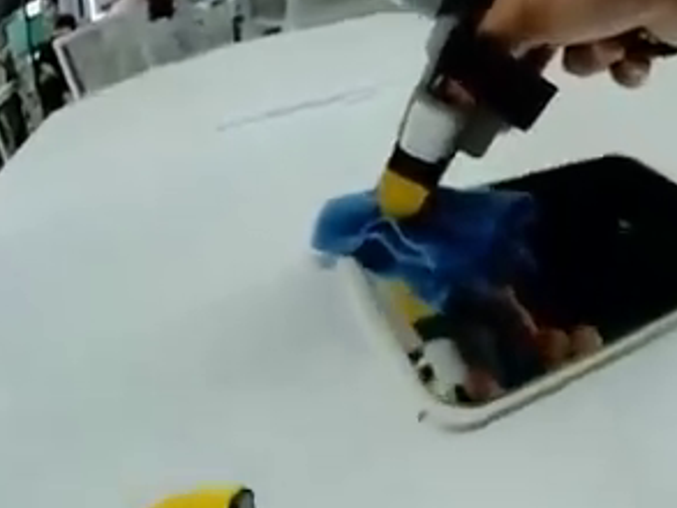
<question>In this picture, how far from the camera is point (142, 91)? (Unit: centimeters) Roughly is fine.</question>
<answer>88 centimeters</answer>
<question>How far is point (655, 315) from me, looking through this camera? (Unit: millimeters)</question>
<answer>200 millimeters</answer>
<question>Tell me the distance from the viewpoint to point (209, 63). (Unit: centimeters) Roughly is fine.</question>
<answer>93 centimeters</answer>
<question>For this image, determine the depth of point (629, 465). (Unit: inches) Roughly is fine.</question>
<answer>6 inches</answer>
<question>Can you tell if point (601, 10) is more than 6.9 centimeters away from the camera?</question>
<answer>yes</answer>
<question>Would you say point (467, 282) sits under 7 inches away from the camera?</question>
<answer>no</answer>
